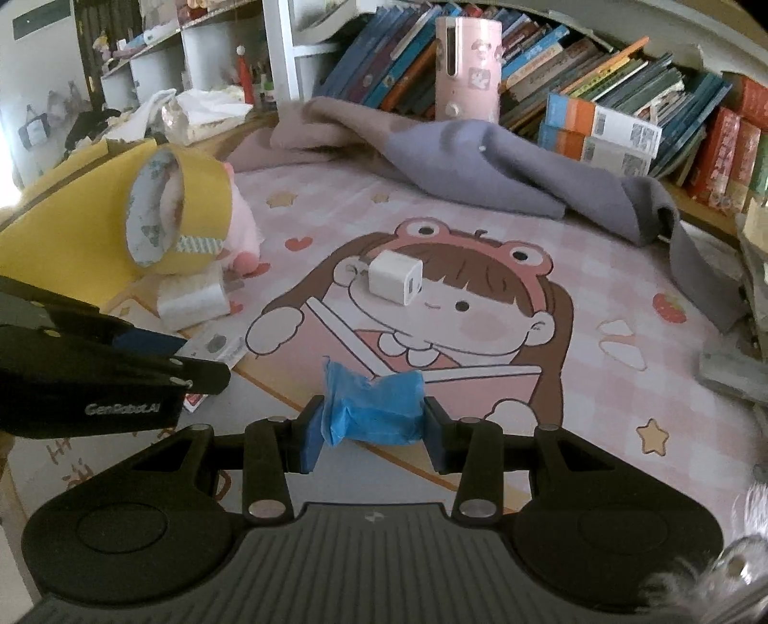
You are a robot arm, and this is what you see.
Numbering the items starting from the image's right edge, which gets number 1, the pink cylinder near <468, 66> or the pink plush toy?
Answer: the pink cylinder
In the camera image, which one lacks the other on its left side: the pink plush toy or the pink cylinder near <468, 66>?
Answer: the pink plush toy
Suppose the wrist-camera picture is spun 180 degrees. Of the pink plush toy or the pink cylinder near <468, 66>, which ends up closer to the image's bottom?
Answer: the pink cylinder
